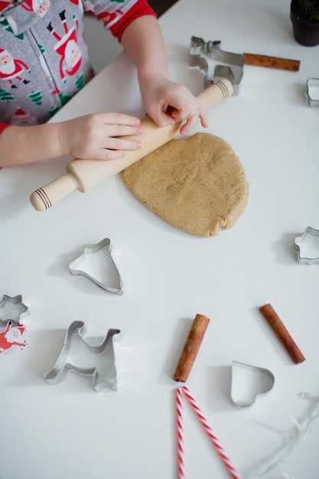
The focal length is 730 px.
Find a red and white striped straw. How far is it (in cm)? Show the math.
Location: (180, 434)
Edges: (179, 387), (181, 478)
Span in the image = sqrt((181 - 179)**2 + (478 - 387)**2) = 91 px
Physical span ~ 9.2 cm
Depth = focal length * physical span / span in the image = 730 * 9.2 / 91 = 73.8 cm
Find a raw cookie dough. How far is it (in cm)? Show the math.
Location: (191, 184)
Edges: (124, 170), (248, 194)
Span in the image = sqrt((248 - 124)**2 + (194 - 170)**2) = 126 px
Physical span ~ 15.3 cm
Depth = focal length * physical span / span in the image = 730 * 15.3 / 126 = 88.6 cm
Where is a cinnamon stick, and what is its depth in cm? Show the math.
Location: (191, 348)
Edges: (178, 380), (203, 315)
Span in the image = sqrt((203 - 178)**2 + (380 - 315)**2) = 70 px
Physical span ~ 7.4 cm
Depth = focal length * physical span / span in the image = 730 * 7.4 / 70 = 77.2 cm
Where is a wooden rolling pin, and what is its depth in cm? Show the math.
Location: (106, 169)
Edges: (33, 206), (232, 86)
Span in the image = sqrt((232 - 33)**2 + (206 - 86)**2) = 232 px
Physical span ~ 27.5 cm
Depth = focal length * physical span / span in the image = 730 * 27.5 / 232 = 86.5 cm
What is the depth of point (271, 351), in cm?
78.2
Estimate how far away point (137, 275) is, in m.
0.834
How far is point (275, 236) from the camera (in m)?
0.848
